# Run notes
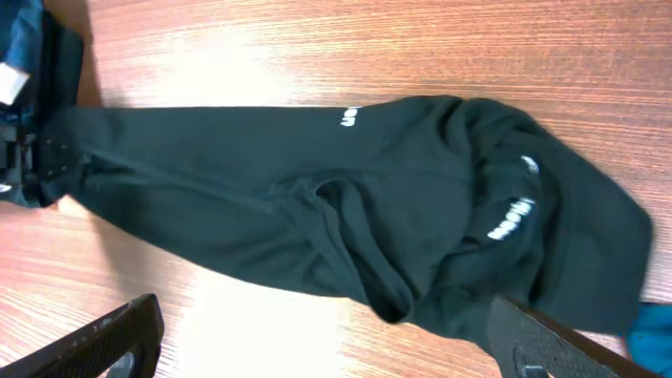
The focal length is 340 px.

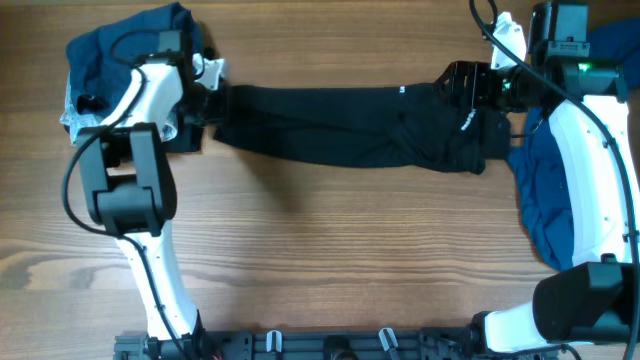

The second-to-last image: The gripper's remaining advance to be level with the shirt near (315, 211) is 21 centimetres.
